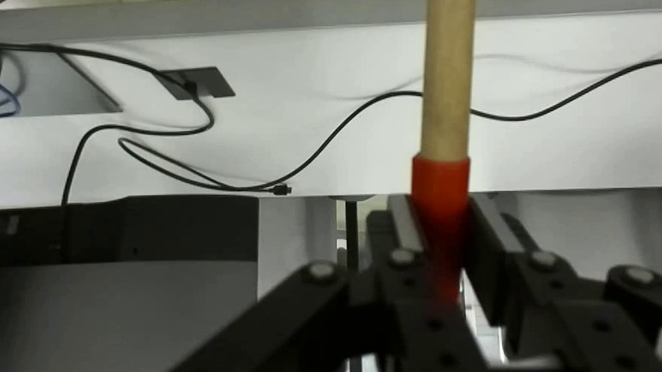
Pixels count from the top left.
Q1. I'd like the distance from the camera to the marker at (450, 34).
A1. Approximately 0.152 m

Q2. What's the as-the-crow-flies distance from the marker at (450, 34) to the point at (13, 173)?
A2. Approximately 0.983 m

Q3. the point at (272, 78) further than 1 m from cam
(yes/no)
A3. No

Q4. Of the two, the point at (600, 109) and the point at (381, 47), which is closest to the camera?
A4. The point at (381, 47)

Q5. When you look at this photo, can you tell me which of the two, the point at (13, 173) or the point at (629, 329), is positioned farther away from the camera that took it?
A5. The point at (13, 173)

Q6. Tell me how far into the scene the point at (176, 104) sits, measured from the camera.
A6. Approximately 0.674 m

